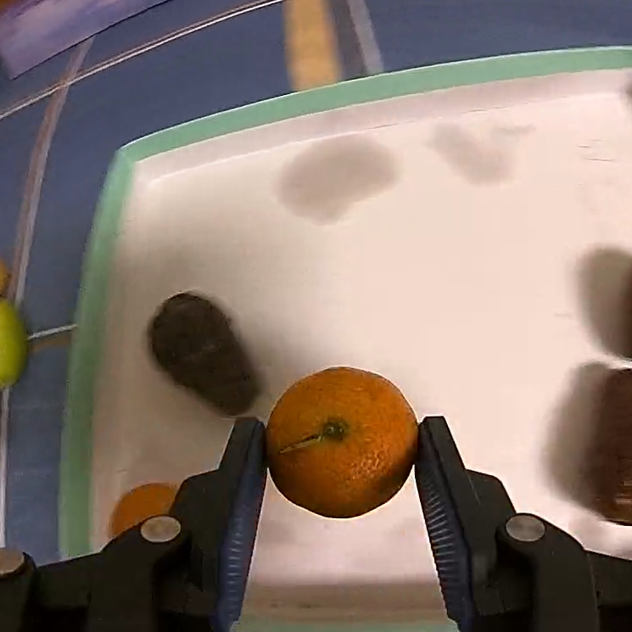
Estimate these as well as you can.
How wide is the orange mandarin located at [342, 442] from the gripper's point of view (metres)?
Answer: roughly 0.032 metres
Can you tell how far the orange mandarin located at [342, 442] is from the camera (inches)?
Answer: roughly 4.1 inches
